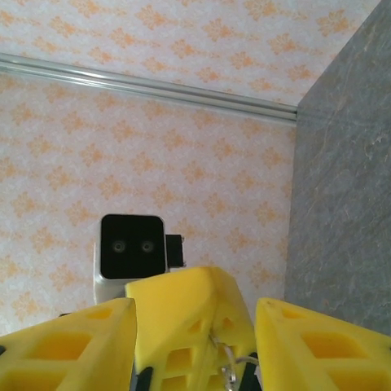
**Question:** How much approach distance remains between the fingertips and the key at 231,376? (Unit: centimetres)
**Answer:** 0.9cm

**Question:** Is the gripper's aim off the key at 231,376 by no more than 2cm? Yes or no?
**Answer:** no

